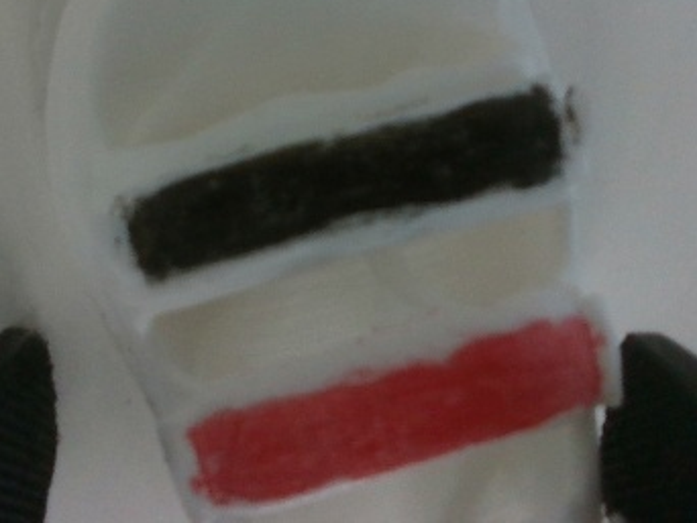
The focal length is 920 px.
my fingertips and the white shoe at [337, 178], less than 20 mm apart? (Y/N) N
